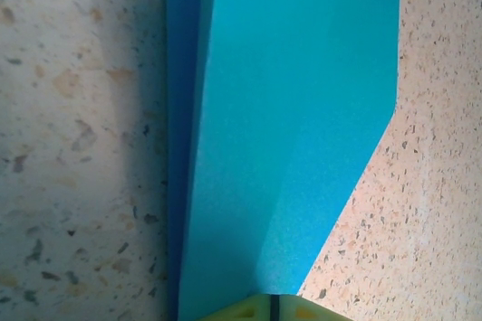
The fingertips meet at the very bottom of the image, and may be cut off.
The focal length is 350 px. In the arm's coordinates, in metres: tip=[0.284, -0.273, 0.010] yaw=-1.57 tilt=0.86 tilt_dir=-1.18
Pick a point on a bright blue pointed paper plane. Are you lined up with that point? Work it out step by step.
Bright blue pointed paper plane: pixel (297, 80)
Spot straight below the gripper: (262, 307)
Offset right in the picture: about 0.006 m
Offset up in the picture: about 0.060 m
Picture right, in the arm's axes = (cos(yaw), sin(yaw)) = (cos(-1.57), sin(-1.57)) = (0.001, -1.000)
Picture up, in the arm's axes = (-sin(yaw), cos(yaw)) = (1.000, 0.001)
Move = offset right * picture right + offset up * picture up = 0.006 * (0.001, -1.000) + 0.060 * (1.000, 0.001) = (0.060, -0.006) m
Goal = tip + move = (0.284, -0.273) + (0.060, -0.006) = (0.344, -0.279) m
Distance to move = sqrt(0.060^2 + (-0.006)^2) = 0.060 m
Lined up (within 0.02 m)? 0.060 >= 0.02, so no
